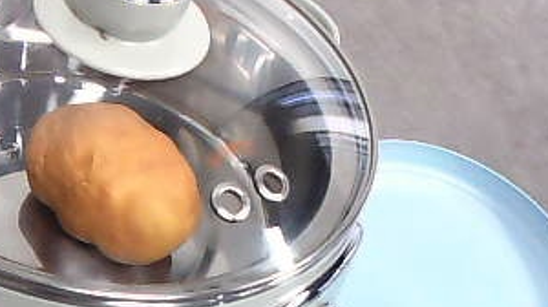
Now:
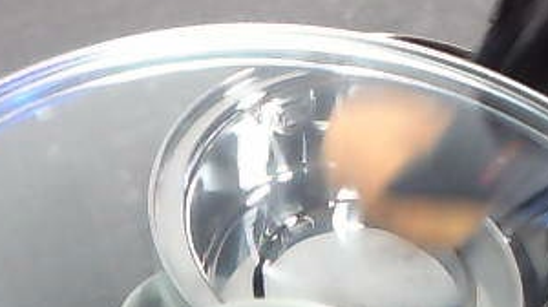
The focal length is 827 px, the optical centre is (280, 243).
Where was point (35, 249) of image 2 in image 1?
out of view
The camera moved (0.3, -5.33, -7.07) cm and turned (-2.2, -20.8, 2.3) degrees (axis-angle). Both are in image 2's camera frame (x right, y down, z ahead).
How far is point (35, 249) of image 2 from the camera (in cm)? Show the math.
Match in image 1: out of view, so can't triangulate
Estimated depth ~ 57.3 cm
